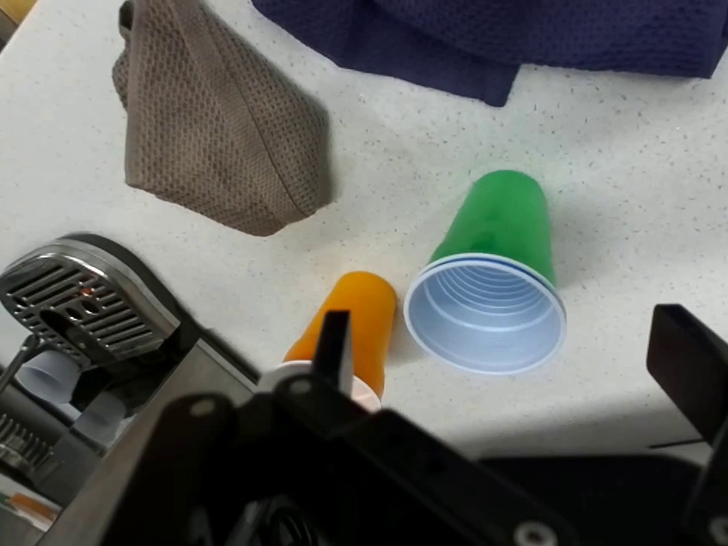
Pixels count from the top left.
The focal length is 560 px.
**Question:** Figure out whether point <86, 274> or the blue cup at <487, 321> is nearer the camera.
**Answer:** the blue cup at <487, 321>

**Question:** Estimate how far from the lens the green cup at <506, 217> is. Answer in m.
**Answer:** about 0.329 m

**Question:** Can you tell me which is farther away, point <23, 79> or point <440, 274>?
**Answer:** point <23, 79>

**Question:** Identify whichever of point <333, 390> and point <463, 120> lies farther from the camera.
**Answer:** point <463, 120>

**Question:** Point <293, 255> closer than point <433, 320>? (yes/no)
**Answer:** no

